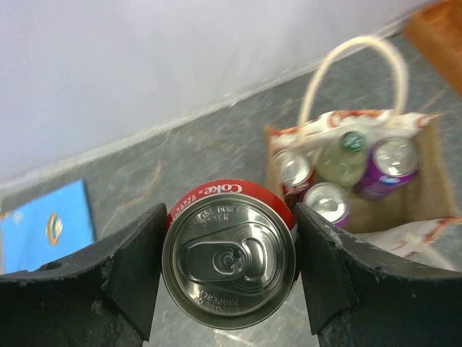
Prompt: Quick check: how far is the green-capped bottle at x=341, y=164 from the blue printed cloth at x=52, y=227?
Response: around 51.3 cm

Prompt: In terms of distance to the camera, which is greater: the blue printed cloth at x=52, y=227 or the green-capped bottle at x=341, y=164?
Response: the blue printed cloth

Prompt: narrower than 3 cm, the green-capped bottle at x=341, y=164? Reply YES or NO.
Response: NO

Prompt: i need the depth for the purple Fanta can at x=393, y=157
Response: around 36.5 cm

